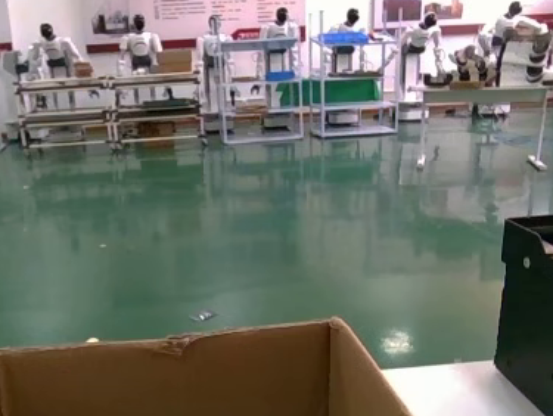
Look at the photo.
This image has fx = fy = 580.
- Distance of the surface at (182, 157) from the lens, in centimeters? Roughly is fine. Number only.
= 604
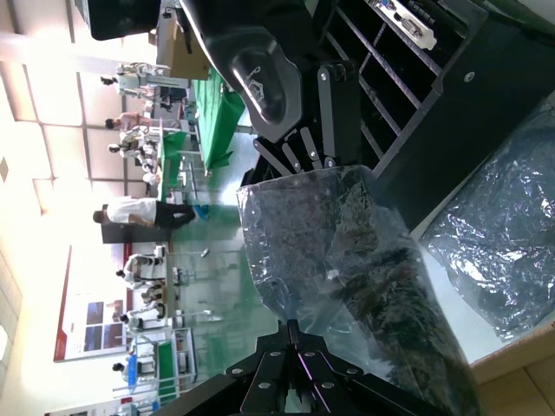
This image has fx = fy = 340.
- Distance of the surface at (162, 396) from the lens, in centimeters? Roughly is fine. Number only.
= 595
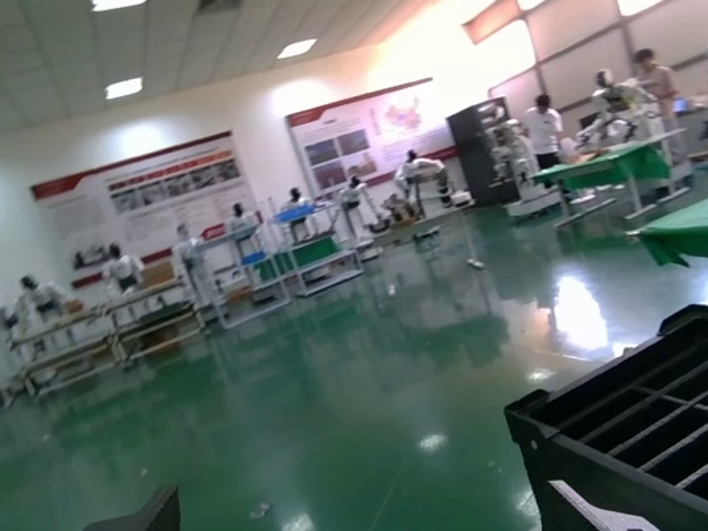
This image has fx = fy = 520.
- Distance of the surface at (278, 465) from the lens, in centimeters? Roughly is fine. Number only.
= 268
